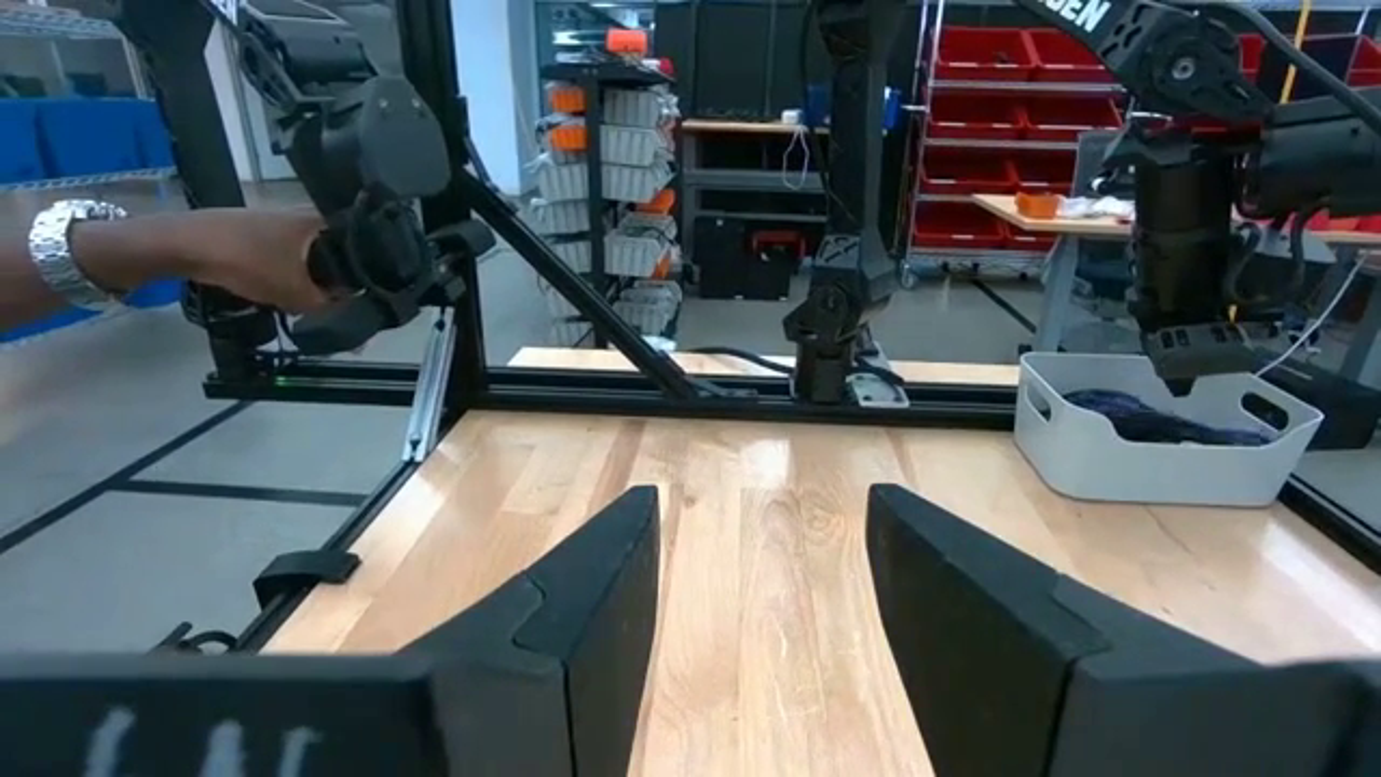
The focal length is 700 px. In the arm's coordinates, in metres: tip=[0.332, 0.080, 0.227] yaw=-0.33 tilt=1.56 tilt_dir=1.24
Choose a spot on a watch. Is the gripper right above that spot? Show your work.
Watch: at (57, 253)
Where the gripper would land: below the image
Gap right in the image: about -0.351 m
Gap up in the image: about 0.273 m
Image right, in the arm's axes = (cos(yaw), sin(yaw)) = (cos(-0.33), sin(-0.33)) = (0.946, -0.324)
Image up, in the arm's axes = (-sin(yaw), cos(yaw)) = (0.324, 0.946)
Move = gap right * image right + gap up * image up = -0.351 * (0.946, -0.324) + 0.273 * (0.324, 0.946) = (-0.244, 0.372) m
Target = tip + move = (0.332, 0.080) + (-0.244, 0.372) = (0.088, 0.452) m
Distance to move = sqrt((-0.244)^2 + 0.372^2) = 0.445 m
Lined up (within 0.02 m)? 0.445 >= 0.02, so no
